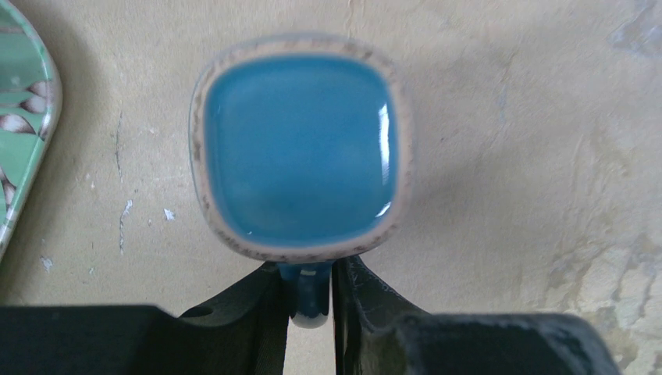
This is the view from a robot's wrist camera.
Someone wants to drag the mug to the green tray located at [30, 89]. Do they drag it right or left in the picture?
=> Left.
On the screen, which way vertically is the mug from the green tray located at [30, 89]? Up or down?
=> Down.
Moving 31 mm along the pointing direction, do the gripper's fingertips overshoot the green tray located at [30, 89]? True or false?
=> False.
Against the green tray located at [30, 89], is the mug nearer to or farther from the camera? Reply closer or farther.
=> Closer.
